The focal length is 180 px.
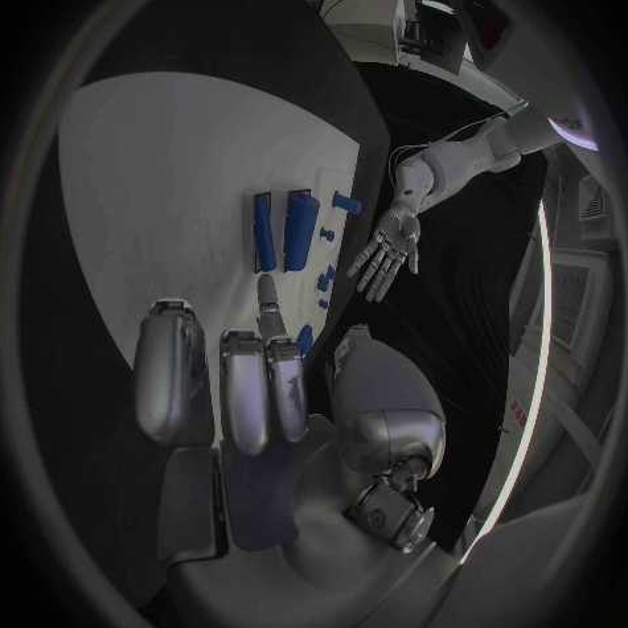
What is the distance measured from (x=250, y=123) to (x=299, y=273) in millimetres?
177

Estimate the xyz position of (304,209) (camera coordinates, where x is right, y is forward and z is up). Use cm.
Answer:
(-0.8, 15.2, 7.6)

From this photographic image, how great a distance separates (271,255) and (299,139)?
109 mm

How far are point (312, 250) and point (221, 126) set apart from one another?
0.648 feet

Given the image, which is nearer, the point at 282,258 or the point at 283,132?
the point at 283,132

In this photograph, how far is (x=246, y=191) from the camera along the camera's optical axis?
0.128m

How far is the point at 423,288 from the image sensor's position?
0.740 meters

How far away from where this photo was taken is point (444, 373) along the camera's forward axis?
0.803m

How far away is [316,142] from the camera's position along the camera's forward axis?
0.181 meters

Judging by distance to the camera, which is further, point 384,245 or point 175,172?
point 384,245

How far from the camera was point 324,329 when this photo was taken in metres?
0.548

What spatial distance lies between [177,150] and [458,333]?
109.3 cm

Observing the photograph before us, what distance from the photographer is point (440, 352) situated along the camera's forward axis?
0.787m

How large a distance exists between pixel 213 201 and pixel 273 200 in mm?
68

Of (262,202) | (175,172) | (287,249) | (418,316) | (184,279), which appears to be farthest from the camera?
(418,316)

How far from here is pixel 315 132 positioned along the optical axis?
0.171 m

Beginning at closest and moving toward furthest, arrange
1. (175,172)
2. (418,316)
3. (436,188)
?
(175,172) < (436,188) < (418,316)

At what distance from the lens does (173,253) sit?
0.305 feet

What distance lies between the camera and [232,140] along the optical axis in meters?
0.097

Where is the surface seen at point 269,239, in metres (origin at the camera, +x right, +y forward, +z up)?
(-0.039, 0.147, 0.052)

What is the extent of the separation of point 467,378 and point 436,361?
0.244m

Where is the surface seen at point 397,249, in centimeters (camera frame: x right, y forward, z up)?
(19.1, 37.3, 11.9)

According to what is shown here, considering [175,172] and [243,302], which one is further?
[243,302]
